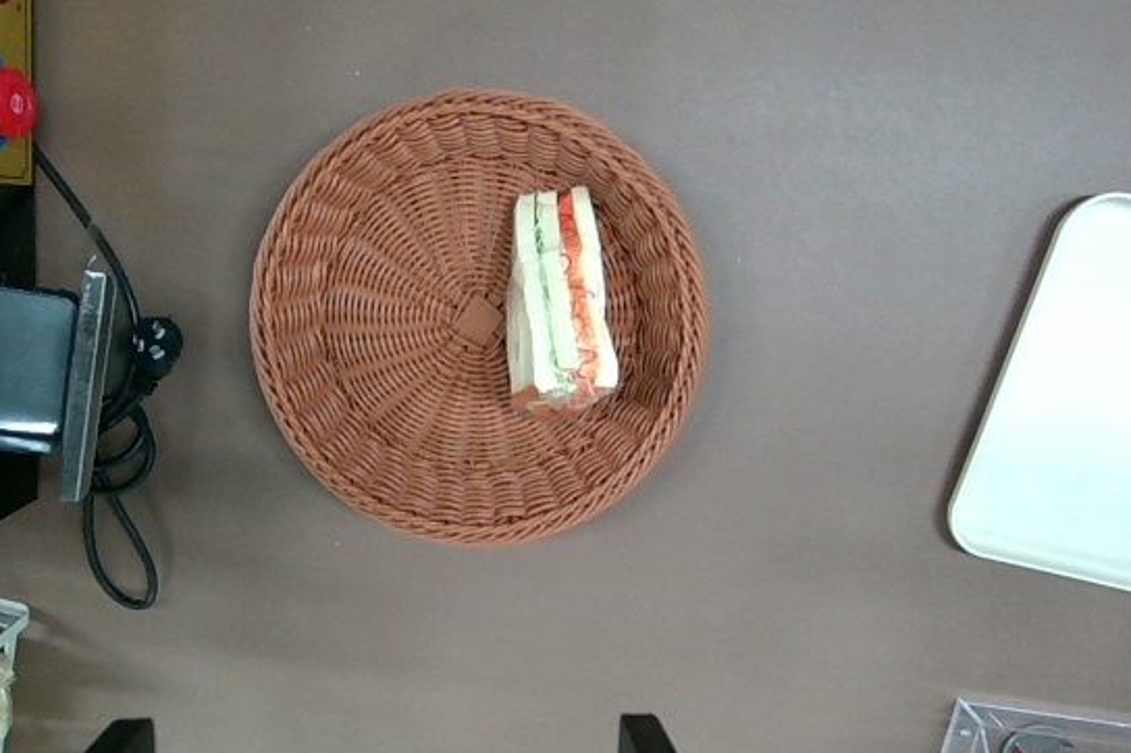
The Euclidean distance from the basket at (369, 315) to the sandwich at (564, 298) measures 6 inches.
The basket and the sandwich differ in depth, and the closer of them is the sandwich.
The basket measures 12 inches across.
